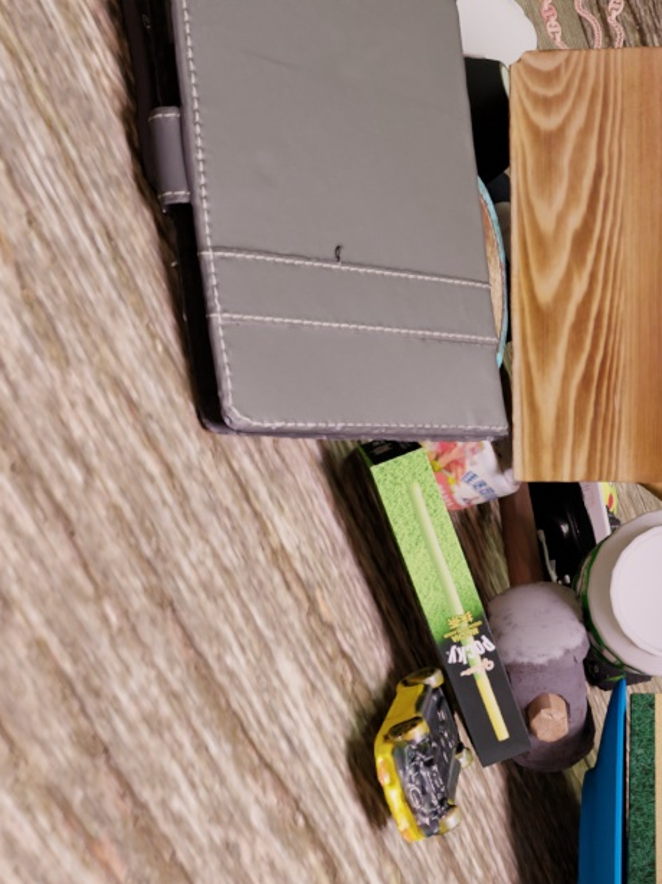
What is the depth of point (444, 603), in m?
0.611
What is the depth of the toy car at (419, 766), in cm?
56.9
